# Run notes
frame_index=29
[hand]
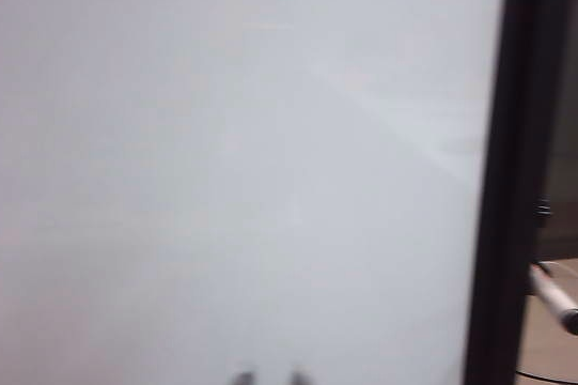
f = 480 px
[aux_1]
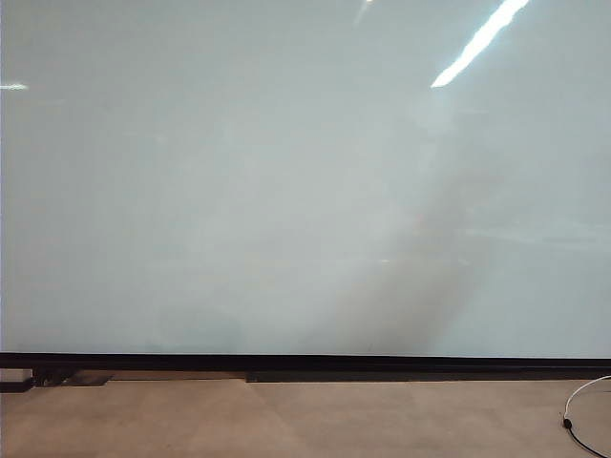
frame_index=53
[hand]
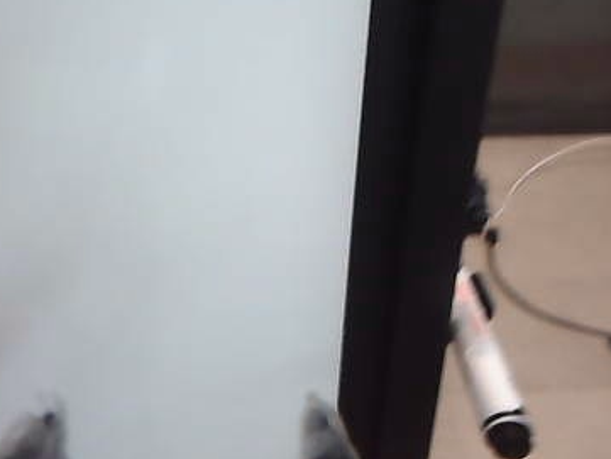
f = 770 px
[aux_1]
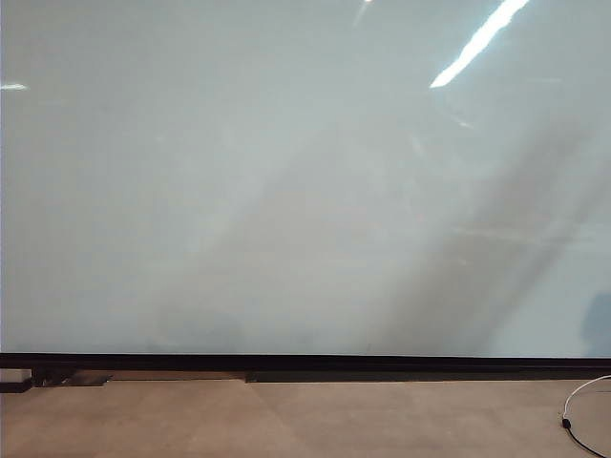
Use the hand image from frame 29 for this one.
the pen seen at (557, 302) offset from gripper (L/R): 6.4 inches right
